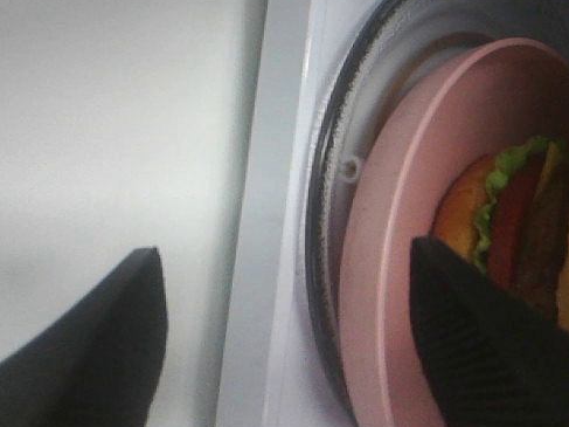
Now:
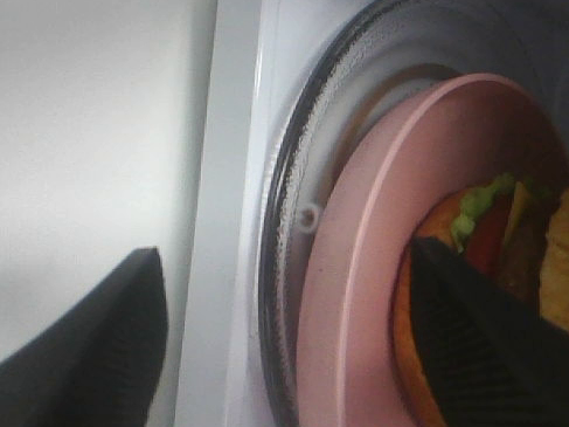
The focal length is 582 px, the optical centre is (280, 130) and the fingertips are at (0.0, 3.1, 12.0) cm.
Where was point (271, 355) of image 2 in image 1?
[316, 295]
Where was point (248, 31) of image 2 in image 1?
out of view
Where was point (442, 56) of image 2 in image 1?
[480, 23]
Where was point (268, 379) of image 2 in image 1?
[314, 324]
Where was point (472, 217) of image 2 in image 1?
[506, 172]
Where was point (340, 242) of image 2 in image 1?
[379, 196]
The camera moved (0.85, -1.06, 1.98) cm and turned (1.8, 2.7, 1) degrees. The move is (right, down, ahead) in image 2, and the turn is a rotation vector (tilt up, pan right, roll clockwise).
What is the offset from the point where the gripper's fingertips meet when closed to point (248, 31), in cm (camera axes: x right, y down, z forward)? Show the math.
Match in image 1: out of view, so can't triangulate
Depth ≈ 21.6 cm
Right of the camera = (x - centre x) · depth / focal length = (248 - 280) · 21.6 / 582 = -1.2 cm
Down from the camera = (y - centre y) · depth / focal length = (31 - 130) · 21.6 / 582 = -3.7 cm
Offset = (right, down, depth) - fingertips = (-1.2, -3.7, 21.6) - (0.0, 3.1, 12.0) = (-1.2, -6.8, 9.6) cm
Between the fingers? no
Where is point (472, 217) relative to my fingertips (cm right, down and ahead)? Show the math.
Match in image 1: (506, 172)
Lens distortion: small
Without the rotation = (506, 172) rotated by (-1.8, -2.7, -1) degrees = (476, 186)
Parallax in y = 186 - 217 = -31 px
Pixels from centre = 186 - 130 = 56 px
Depth = (focal length · move down - pixels from centre · move ahead) / parallax = (582 · (-1.06) - 56 · 1.98) / (-31) = (-616.92 - 110.88) / (-31) = -727.8 / (-31) = 23.5 cm
Right of the camera = (x - centre x) · depth / focal length = (472 - 280) · 23.5 / 582 = 7.8 cm
Down from the camera = (y - centre y) · depth / focal length = (217 - 130) · 23.5 / 582 = 3.5 cm
Offset = (right, down, depth) - fingertips = (7.8, 3.5, 23.5) - (0.0, 3.1, 12.0) = (7.8, 0.4, 11.5) cm
Between the fingers? no
